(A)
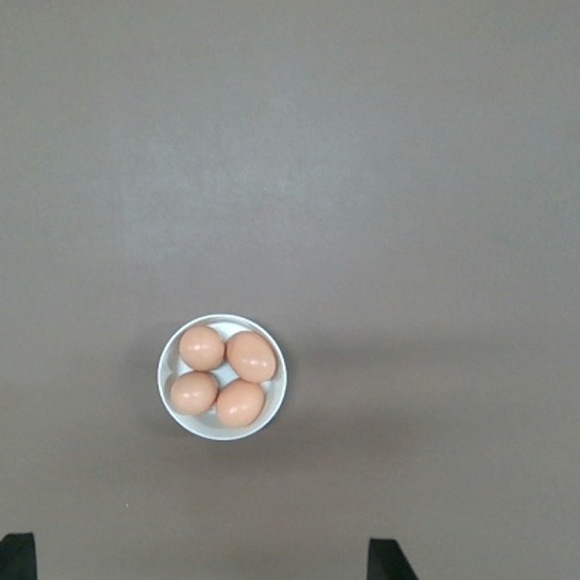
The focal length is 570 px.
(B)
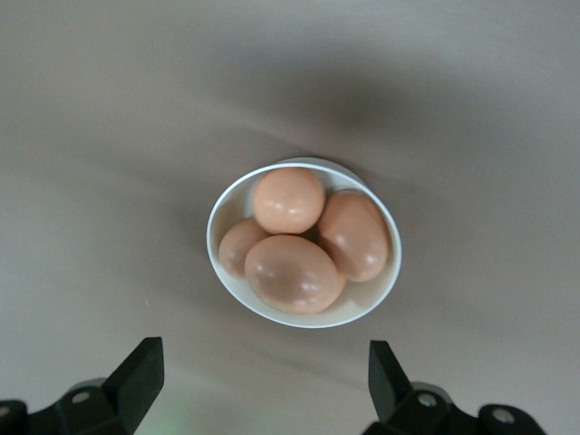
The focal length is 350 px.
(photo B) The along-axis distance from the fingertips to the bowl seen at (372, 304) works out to 59 mm.
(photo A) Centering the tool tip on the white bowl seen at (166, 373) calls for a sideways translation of 59 mm left.
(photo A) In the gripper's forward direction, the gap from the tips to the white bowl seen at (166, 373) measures 373 mm.
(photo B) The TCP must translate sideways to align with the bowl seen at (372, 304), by 62 mm right.
